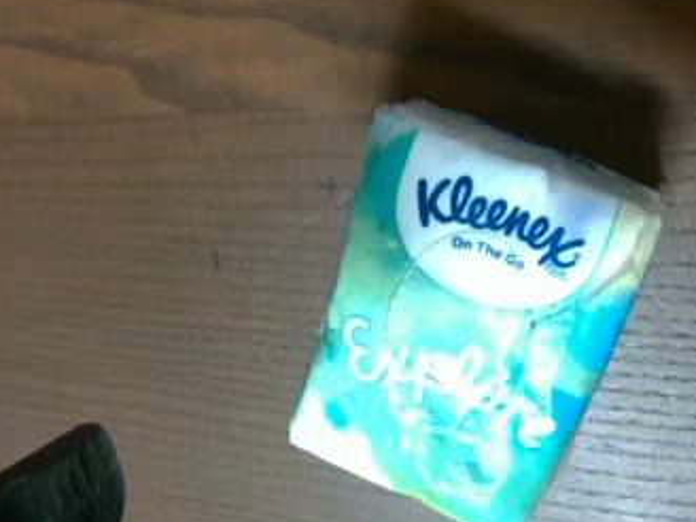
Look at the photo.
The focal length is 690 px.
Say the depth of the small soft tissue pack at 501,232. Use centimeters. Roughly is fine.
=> The depth is 11 centimeters.
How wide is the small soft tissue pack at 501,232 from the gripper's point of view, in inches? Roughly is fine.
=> I'd put it at 2 inches.
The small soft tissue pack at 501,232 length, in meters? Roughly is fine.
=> Around 0.07 meters, longest side.
